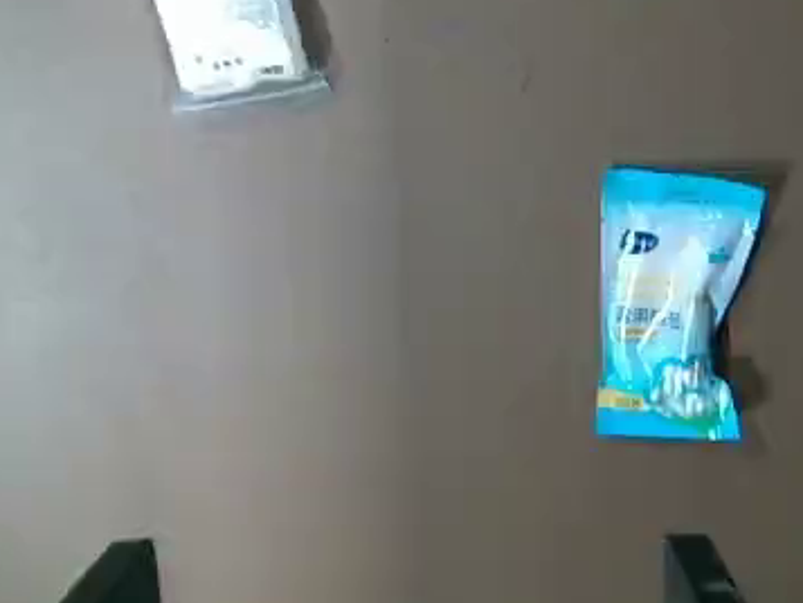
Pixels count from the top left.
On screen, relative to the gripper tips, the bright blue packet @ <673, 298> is higher.
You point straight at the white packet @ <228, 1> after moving 12 cm left and 15 cm up.
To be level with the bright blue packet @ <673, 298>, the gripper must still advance 37 cm.
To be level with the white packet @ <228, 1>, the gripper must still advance 34 cm.
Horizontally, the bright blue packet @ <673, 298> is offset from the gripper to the right.
